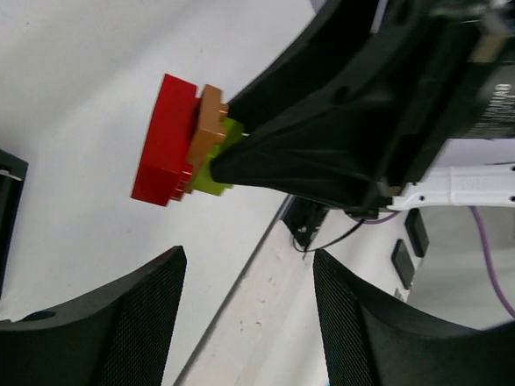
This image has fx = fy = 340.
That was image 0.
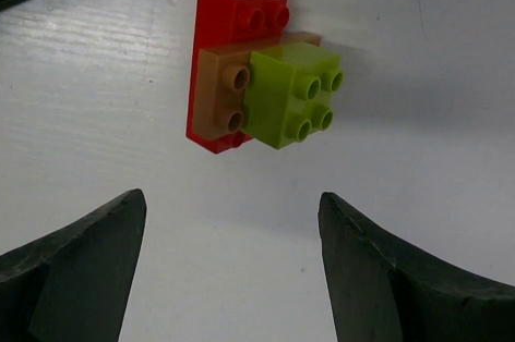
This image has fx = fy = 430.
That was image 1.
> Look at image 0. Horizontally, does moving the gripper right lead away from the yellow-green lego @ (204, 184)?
yes
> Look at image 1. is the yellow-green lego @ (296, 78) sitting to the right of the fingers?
yes
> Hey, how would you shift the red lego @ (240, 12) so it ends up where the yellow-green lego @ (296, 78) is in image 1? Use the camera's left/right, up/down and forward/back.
right by 19 mm; down by 25 mm; back by 8 mm
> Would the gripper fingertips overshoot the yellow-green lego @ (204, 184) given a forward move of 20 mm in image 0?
no
